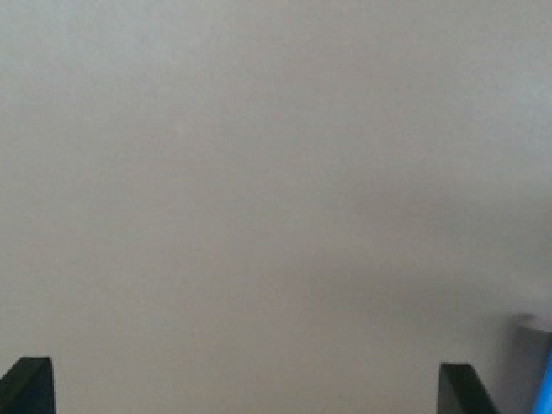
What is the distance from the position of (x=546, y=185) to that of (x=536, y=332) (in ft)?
0.459

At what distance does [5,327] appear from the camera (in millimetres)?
624

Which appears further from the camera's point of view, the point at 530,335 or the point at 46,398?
the point at 530,335

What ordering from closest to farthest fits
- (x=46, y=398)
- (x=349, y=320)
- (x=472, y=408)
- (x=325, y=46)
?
(x=472, y=408) → (x=46, y=398) → (x=325, y=46) → (x=349, y=320)

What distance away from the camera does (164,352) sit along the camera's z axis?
62.7cm

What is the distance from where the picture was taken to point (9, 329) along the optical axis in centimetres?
62.4

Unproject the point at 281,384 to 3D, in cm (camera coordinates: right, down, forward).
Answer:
(0.6, 16.7, 63.1)

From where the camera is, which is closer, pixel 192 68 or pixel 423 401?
pixel 192 68

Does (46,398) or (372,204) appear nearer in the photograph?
(46,398)

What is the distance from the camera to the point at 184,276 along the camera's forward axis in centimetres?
61.5

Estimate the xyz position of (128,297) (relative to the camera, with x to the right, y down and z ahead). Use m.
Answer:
(-0.137, 0.083, 0.619)

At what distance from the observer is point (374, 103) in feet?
1.933

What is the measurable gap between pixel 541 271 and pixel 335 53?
281 mm

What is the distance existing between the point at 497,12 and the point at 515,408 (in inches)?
14.70

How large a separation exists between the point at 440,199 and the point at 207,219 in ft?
0.707

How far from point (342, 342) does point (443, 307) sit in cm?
10.1

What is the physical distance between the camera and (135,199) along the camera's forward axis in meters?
0.604

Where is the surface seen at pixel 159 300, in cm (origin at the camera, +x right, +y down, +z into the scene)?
(-10.9, 8.6, 61.9)

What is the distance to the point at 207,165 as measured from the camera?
1.967 ft

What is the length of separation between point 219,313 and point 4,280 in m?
0.203

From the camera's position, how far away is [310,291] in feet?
2.024

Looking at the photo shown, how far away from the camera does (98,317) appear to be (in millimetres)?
622

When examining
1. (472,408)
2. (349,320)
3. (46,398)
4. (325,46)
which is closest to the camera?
(472,408)
